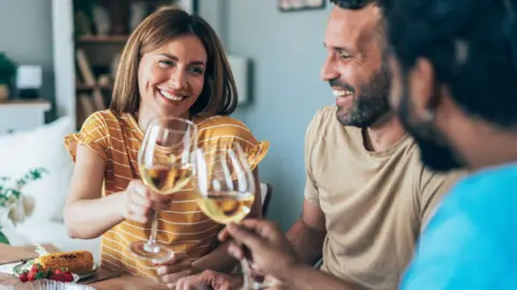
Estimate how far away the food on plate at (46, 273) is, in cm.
119.7
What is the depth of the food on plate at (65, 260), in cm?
127.2
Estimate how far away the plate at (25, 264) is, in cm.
128.7
